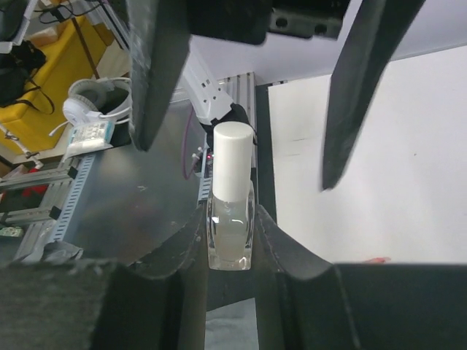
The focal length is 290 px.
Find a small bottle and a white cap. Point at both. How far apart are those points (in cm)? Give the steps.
Small bottle: pixel (230, 202), depth ≈ 11.7 cm
White cap: pixel (232, 135), depth ≈ 10.4 cm
Difference across the image ≈ 2.6 cm
Depth difference = 11.7 − 10.4 = 1.3 cm
Straight-line distance = √(difference across the image² + depth difference²) = √(2.6² + 1.3²) = 2.9 cm
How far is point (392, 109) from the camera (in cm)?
61.7
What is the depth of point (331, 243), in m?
0.488
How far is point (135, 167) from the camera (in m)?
0.731
